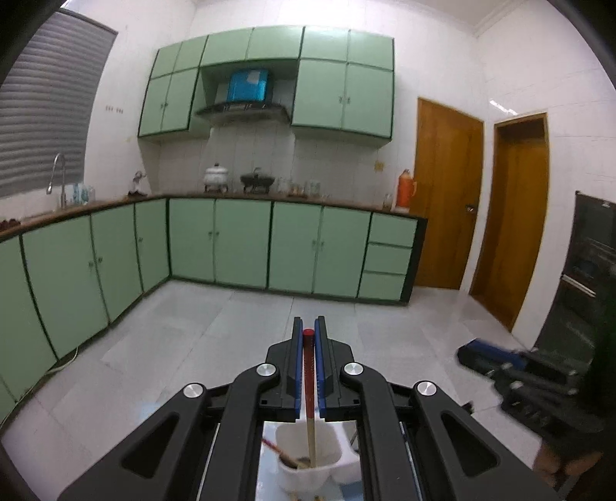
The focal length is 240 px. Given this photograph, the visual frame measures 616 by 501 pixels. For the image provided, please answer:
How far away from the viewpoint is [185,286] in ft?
6.064

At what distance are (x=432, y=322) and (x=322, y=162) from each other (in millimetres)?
1706

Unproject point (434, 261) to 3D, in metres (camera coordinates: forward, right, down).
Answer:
(2.318, 1.377, -0.013)

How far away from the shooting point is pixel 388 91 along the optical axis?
1.434 m

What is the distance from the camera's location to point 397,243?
5.657 feet

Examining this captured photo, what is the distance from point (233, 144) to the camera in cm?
204.1

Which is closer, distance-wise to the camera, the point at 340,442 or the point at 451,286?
the point at 340,442

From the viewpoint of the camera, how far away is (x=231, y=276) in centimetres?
188.7

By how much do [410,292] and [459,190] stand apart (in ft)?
4.232

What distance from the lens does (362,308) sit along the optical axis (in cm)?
183.6

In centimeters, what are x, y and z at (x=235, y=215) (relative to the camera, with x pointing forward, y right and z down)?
(172.5, -55.7, -35.6)

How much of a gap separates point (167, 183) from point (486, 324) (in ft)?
11.579

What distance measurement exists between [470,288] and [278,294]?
7.091ft

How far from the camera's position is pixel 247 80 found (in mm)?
1575

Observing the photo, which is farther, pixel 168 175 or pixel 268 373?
pixel 168 175

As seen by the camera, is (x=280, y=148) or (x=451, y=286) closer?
(x=280, y=148)

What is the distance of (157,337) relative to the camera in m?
1.172
